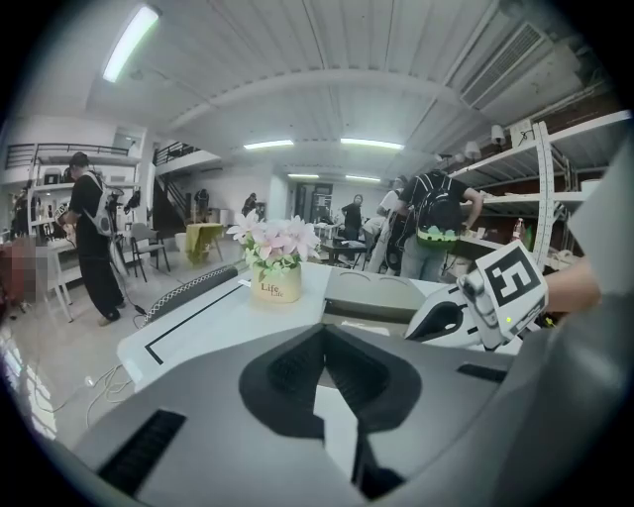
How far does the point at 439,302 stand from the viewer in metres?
0.174

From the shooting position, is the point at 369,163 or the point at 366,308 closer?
the point at 366,308

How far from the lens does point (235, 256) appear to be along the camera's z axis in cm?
293.0

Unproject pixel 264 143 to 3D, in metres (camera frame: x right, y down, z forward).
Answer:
(-1.156, -2.311, 2.621)

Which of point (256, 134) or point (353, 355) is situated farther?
point (256, 134)

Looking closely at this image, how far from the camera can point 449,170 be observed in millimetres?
2370

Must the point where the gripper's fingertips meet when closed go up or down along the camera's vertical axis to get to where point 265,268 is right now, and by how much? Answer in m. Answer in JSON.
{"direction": "up", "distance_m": 0.025}

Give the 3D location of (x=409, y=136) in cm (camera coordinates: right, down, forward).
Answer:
(181.4, -235.0, 227.3)

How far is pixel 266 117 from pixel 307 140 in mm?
1187

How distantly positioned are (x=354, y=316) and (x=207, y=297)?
327mm

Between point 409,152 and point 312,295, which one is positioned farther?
point 409,152

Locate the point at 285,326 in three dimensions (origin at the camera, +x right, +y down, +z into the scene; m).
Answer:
(-0.061, 0.134, 0.253)

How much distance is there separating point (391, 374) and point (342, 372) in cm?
4.0

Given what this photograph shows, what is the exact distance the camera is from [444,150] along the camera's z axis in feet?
7.491

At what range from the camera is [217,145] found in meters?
3.105

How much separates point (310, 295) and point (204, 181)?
655.4cm

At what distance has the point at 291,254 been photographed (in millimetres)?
278

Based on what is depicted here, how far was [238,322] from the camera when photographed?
0.242 meters

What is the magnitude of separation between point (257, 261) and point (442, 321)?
1.024 feet

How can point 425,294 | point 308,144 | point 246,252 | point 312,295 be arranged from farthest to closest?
point 308,144 > point 425,294 > point 312,295 > point 246,252

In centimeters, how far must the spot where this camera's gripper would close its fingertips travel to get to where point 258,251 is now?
19.2

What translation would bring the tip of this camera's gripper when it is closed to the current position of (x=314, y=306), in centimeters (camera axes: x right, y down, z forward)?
(-1.8, 6.8, 21.6)

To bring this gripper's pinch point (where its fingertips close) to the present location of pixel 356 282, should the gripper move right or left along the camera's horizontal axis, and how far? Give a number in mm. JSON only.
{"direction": "right", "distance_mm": 83}

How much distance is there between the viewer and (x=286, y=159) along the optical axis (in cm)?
437.3

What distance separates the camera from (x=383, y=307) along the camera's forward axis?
0.264m

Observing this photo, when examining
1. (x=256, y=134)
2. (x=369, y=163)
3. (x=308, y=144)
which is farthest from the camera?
(x=369, y=163)

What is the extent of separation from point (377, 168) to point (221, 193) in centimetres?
547.9
